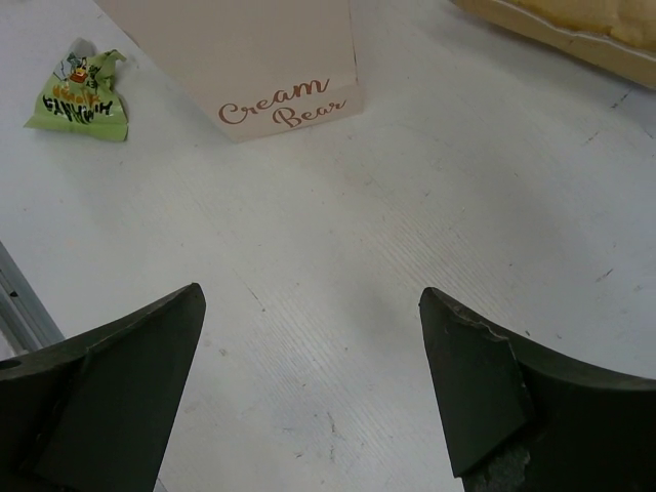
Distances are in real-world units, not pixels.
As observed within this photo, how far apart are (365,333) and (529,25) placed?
0.246m

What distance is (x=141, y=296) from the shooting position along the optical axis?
1.107 ft

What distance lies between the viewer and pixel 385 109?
323 millimetres

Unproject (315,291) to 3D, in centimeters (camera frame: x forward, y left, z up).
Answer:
(31.7, 1.0, -3.1)

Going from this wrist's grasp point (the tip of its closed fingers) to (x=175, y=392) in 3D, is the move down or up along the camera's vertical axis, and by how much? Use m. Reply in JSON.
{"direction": "down", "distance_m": 0.027}

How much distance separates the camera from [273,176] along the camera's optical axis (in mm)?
331

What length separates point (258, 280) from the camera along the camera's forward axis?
324 mm

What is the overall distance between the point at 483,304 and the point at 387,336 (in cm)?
7.5

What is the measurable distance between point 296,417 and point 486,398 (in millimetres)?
247

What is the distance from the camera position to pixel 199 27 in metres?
0.211

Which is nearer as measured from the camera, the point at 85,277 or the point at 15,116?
the point at 85,277

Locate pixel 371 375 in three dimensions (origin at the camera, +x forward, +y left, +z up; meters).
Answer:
(0.305, -0.033, -0.094)

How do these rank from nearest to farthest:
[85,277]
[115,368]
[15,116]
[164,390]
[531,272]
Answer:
1. [115,368]
2. [164,390]
3. [531,272]
4. [85,277]
5. [15,116]

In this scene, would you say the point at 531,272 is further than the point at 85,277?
No

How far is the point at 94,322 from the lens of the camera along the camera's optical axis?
0.341m

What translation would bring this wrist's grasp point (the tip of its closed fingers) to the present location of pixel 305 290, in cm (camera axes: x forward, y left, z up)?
(16.9, 1.1, -1.4)

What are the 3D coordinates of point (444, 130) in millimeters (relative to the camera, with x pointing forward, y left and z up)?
(314, -91, 95)

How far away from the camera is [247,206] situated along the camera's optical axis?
0.332m

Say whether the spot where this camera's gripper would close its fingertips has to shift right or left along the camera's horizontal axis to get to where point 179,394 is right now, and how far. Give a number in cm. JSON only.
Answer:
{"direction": "left", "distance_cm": 4.1}

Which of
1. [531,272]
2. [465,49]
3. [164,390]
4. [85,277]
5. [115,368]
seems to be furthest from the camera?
[85,277]

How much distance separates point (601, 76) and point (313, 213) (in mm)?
243

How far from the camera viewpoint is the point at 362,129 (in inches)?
12.77

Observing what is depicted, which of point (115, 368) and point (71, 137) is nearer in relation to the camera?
point (115, 368)

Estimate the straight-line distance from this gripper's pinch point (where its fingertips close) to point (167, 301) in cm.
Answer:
5.1

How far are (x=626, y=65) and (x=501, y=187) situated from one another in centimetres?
10.7

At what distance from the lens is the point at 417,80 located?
1.053 ft

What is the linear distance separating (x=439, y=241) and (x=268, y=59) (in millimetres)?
176
